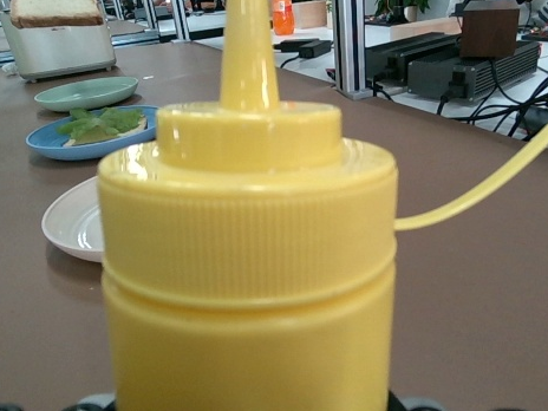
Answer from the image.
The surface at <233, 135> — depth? 7 cm
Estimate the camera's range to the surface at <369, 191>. 7 cm
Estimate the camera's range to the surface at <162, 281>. 7 cm
